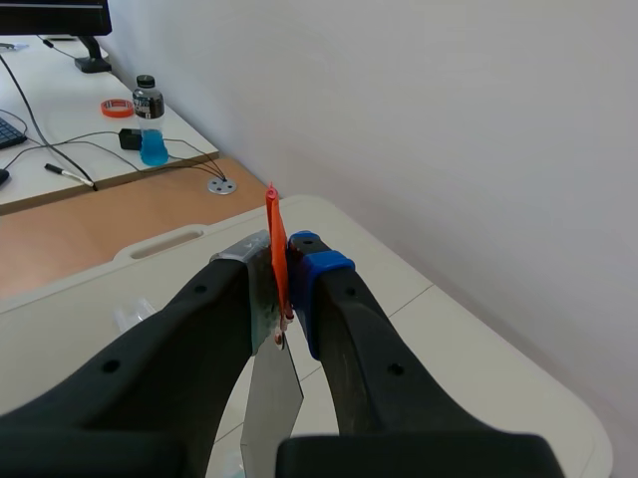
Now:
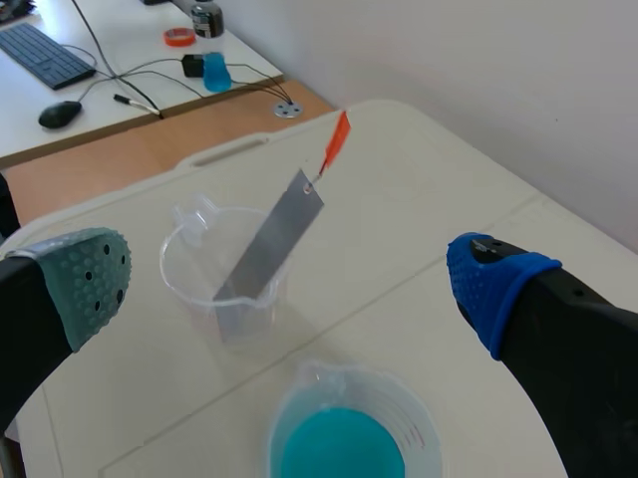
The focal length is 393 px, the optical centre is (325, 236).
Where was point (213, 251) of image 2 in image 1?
hidden
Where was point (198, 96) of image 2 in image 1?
[134, 169]
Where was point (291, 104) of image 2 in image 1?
[225, 180]
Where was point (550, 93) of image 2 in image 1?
[441, 196]
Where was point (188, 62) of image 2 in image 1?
[126, 136]
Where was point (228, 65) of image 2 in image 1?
[166, 140]
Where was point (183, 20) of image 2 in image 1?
[122, 91]
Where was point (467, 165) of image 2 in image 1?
[375, 258]
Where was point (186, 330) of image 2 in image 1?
hidden
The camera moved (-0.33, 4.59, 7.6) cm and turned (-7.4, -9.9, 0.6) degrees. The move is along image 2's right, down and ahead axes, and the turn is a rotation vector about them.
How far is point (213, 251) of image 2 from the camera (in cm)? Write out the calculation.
In image 1: hidden, so can't triangulate
Depth ≈ 32.4 cm
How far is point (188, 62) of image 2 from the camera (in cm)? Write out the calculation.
In image 1: (126, 136)
Lens distortion: small
Without the rotation = (126, 136) rotated by (7.4, 9.9, -0.6) degrees = (198, 91)
Disparity in y = 91 − 62 = 29 px
Pixels from centre = 91 − 236 = -145 px
Depth = (focal length × move down − pixels from centre × move ahead) / disparity = (393 × 4.59 − (-145) × 7.6) / 29 = (1803.87 − (-1102)) / 29 = 2905.87 / 29 = 100.2 cm
